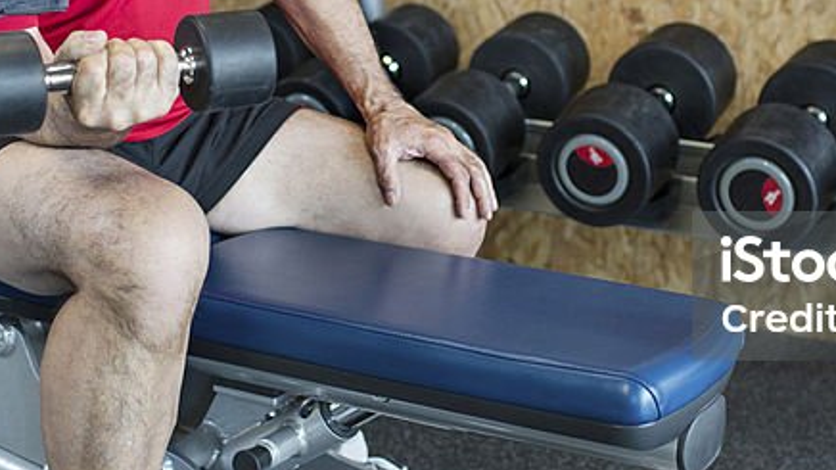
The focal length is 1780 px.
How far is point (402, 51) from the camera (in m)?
2.936
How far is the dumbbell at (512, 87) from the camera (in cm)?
286.5
